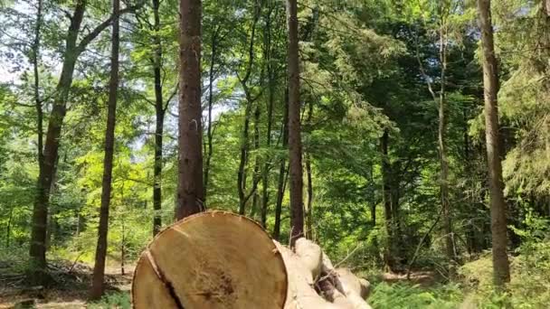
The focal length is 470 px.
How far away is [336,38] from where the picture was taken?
42.9 feet

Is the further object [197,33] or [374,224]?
[374,224]

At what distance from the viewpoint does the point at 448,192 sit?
49.7 ft

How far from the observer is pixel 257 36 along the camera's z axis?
15828mm

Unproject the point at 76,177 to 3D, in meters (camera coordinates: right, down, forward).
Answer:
(-10.34, 1.20, 24.30)

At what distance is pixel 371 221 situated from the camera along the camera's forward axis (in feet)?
60.9

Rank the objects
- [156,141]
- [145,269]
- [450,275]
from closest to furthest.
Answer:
[145,269] → [450,275] → [156,141]

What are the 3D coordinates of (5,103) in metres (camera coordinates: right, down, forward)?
(-7.43, -1.41, 12.88)

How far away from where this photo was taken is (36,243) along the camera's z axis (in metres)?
12.5

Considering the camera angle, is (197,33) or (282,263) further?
(197,33)

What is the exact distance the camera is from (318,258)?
15.7 ft

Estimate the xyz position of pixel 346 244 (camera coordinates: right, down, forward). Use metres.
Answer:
(2.86, 3.58, 18.55)

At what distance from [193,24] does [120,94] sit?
7.38 m

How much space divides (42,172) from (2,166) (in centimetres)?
895

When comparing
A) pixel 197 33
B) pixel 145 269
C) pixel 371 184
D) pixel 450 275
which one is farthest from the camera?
pixel 371 184

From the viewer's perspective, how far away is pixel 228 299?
2949mm

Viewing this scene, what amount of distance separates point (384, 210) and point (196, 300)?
16799mm

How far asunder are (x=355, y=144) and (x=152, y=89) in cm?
830

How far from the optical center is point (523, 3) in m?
9.44

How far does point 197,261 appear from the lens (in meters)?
2.95

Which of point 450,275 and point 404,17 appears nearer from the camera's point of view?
point 450,275

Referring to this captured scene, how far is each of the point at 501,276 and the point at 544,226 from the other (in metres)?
1.28

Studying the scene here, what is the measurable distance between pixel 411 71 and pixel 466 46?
226 centimetres
